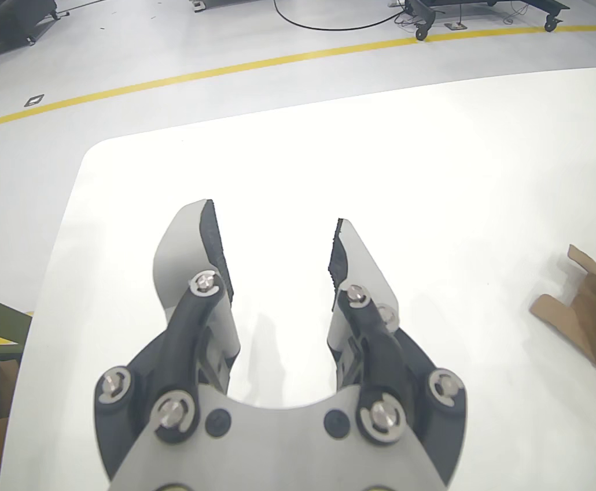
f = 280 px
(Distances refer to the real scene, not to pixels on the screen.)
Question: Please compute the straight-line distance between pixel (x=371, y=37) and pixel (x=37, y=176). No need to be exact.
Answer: about 2.1 metres

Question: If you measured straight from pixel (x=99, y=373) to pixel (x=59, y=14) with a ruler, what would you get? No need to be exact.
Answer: about 4.5 metres

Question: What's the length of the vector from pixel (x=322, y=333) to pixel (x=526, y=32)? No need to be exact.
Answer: about 2.6 metres

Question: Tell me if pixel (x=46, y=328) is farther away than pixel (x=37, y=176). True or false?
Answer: false

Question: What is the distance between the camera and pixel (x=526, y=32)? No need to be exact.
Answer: about 1.7 metres

